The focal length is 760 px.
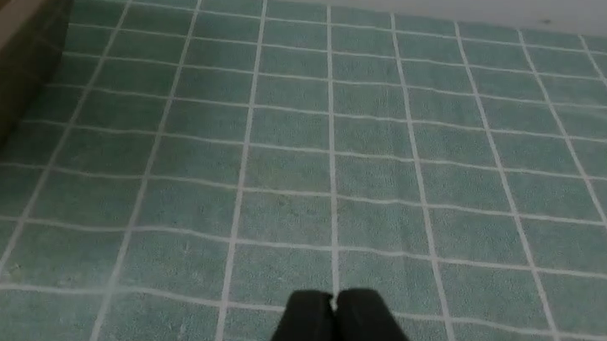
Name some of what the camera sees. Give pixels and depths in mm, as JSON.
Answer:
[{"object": "bin", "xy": [7, 44], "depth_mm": 309}]

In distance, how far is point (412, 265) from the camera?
36.2 centimetres

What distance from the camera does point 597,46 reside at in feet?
1.93

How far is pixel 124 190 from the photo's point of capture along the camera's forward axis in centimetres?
38.3

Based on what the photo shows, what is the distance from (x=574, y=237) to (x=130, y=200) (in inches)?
8.89

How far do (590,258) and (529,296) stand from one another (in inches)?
1.93

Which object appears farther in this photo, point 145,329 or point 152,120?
point 152,120

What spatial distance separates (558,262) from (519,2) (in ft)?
0.93

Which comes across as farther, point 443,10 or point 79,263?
point 443,10

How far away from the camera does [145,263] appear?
1.128 feet

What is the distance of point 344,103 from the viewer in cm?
47.6

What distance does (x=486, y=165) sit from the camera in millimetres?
437

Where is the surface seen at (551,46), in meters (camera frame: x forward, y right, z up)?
(0.578, 0.188, 0.094)

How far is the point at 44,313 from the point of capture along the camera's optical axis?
0.32 m

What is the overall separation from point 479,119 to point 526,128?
0.097ft

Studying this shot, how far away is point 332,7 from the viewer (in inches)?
23.17

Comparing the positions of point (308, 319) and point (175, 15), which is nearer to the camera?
point (308, 319)

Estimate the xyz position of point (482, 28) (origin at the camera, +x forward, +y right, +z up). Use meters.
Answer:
(0.592, 0.139, 0.111)
